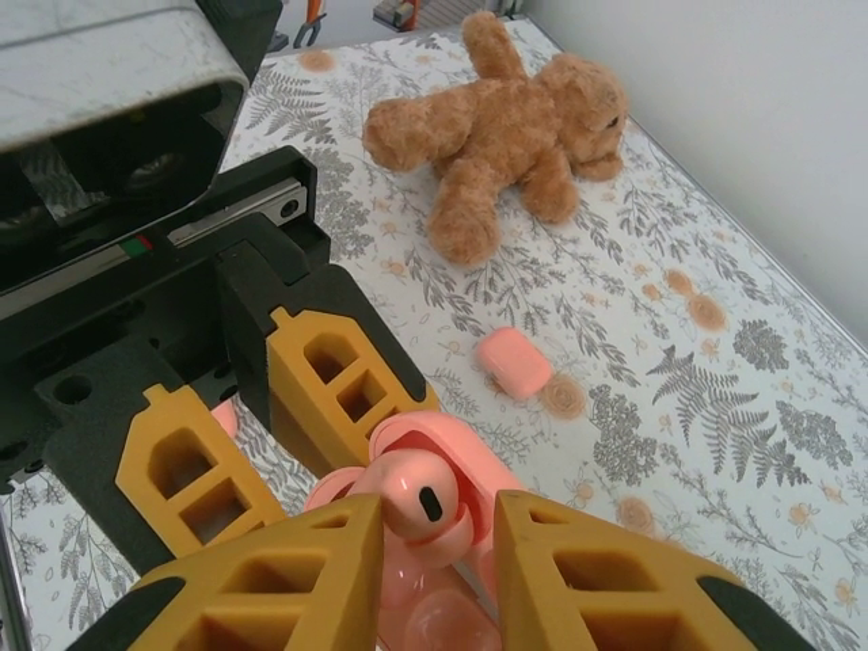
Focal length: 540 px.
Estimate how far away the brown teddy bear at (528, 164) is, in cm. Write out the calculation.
True size: about 16.6 cm
Endpoints: (455, 87), (574, 213)
Size in the image = sqrt((574 - 455)^2 + (213 - 87)^2) = 173 px
Distance = focal length * true size / size in the image = 540 * 16.6 / 173 = 51.8 cm
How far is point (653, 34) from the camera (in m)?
0.672
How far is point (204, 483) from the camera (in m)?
0.100
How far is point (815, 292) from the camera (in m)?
0.611
